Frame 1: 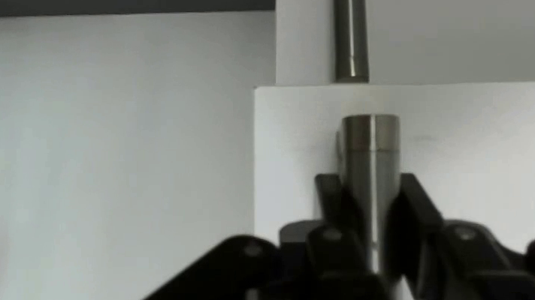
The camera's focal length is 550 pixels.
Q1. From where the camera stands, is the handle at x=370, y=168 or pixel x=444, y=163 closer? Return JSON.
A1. {"estimate": "handle at x=370, y=168"}

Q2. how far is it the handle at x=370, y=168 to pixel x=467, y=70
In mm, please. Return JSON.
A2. {"estimate_mm": 150}

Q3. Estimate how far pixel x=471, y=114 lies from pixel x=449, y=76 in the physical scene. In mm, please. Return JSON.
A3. {"estimate_mm": 92}

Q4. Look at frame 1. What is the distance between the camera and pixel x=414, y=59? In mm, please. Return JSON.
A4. {"estimate_mm": 281}

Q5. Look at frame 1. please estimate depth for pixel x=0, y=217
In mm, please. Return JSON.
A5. {"estimate_mm": 611}

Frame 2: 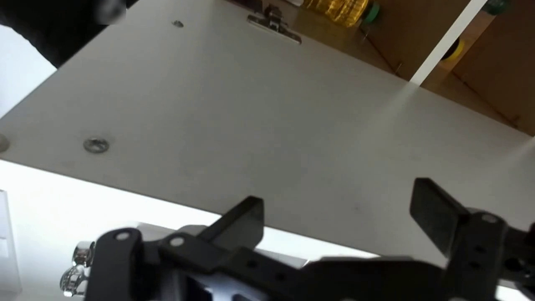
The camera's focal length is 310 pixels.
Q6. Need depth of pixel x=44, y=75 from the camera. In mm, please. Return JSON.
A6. {"estimate_mm": 722}

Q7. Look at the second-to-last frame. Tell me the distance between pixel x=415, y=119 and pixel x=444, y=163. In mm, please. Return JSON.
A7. {"estimate_mm": 18}

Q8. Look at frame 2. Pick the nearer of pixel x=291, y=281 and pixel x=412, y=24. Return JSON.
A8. {"estimate": "pixel x=291, y=281"}

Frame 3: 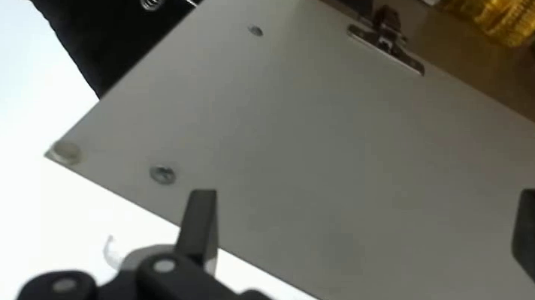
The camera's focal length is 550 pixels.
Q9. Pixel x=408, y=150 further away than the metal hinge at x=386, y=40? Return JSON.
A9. {"estimate": false}

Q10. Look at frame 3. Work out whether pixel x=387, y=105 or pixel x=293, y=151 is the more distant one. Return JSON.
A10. {"estimate": "pixel x=387, y=105"}

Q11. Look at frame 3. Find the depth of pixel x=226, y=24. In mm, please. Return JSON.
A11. {"estimate_mm": 329}

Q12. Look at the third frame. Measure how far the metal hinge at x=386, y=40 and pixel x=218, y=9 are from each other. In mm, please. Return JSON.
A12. {"estimate_mm": 147}

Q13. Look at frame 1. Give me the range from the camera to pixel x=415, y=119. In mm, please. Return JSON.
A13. {"estimate_mm": 191}

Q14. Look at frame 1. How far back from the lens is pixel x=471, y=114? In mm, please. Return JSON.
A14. {"estimate_mm": 190}

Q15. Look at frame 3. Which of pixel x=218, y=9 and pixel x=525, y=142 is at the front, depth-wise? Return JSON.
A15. {"estimate": "pixel x=218, y=9"}

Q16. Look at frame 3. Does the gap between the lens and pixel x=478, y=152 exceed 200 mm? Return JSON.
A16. {"estimate": true}

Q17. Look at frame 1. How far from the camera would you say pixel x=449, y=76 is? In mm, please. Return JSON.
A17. {"estimate_mm": 276}

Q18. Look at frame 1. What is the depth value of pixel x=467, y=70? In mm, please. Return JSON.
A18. {"estimate_mm": 276}

